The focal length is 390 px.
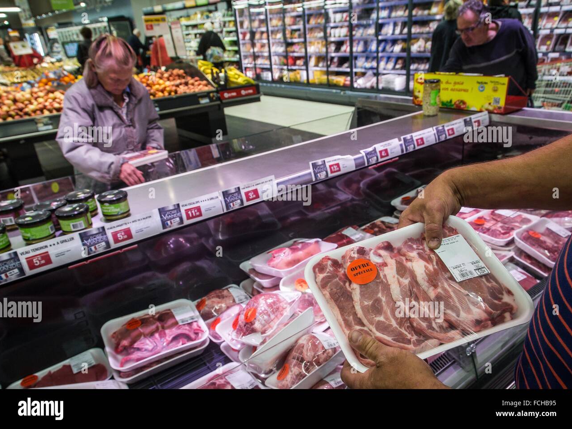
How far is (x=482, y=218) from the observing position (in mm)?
2434

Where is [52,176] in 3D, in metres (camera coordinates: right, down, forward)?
(-4.04, -0.66, 6.69)

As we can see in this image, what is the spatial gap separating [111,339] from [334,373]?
969 millimetres

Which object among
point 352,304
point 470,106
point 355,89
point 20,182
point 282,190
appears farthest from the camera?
point 355,89

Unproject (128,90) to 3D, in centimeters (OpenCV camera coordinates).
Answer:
(-120, -94, 294)

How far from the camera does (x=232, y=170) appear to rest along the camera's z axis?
2083 millimetres

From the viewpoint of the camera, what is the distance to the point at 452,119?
103 inches

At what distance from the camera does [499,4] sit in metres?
4.45

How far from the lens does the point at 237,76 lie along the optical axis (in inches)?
302

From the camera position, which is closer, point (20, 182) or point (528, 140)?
point (528, 140)

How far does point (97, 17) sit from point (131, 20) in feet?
11.9

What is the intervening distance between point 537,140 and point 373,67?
308 inches

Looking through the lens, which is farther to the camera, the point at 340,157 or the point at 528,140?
the point at 528,140

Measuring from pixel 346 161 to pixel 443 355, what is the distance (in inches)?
40.2

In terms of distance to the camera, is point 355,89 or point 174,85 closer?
point 174,85

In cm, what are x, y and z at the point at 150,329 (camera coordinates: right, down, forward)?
(-60, 51, 172)

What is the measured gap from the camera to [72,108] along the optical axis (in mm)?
2674

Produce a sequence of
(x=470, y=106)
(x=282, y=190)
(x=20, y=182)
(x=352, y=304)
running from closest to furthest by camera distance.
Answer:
1. (x=352, y=304)
2. (x=282, y=190)
3. (x=470, y=106)
4. (x=20, y=182)

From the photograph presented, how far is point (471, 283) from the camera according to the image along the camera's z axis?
126cm

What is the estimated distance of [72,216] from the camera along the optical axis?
1.41 meters

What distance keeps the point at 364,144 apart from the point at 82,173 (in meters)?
1.92

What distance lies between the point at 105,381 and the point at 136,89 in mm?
2218

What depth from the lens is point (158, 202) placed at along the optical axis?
1718mm
